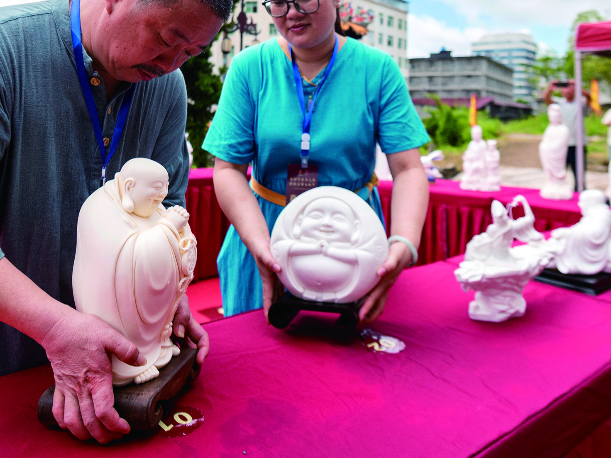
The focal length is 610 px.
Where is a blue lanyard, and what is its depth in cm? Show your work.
Position in the image: (89, 91)
Edges: (72, 1), (105, 183)
Span in the image = sqrt((105 - 72)^2 + (183 - 1)^2) = 185 px
Real span ≈ 28.3 cm
Distance = focal length * real span / span in the image = 610 * 28.3 / 185 = 93.3 cm
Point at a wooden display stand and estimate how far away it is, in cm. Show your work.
Position in the image: (140, 395)
Edges: (44, 424), (199, 371)
Span in the image = sqrt((199 - 44)^2 + (424 - 371)^2) = 164 px
Real span ≈ 22.1 cm
Distance = focal length * real span / span in the image = 610 * 22.1 / 164 = 82.2 cm
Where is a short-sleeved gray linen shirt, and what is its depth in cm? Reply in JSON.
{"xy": [10, 176], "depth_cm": 89.4}
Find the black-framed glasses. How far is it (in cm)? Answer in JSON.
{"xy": [297, 3], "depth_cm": 122.8}
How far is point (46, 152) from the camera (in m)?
0.900
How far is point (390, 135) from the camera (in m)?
1.354
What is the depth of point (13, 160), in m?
0.886
